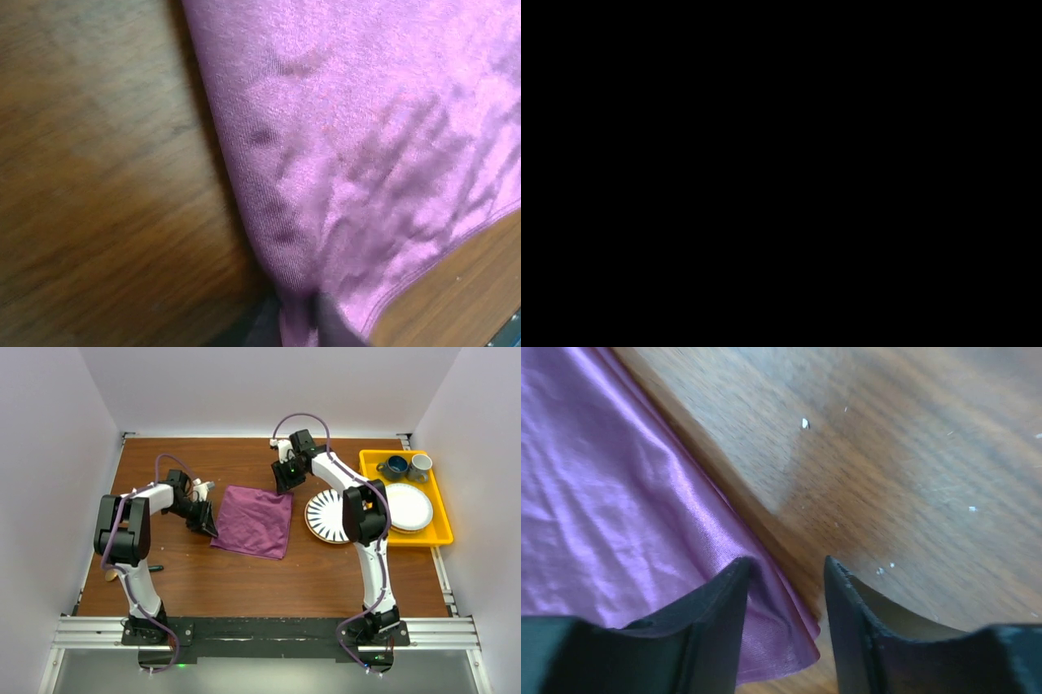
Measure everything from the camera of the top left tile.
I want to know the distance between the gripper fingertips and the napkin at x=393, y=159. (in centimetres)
~6.7cm
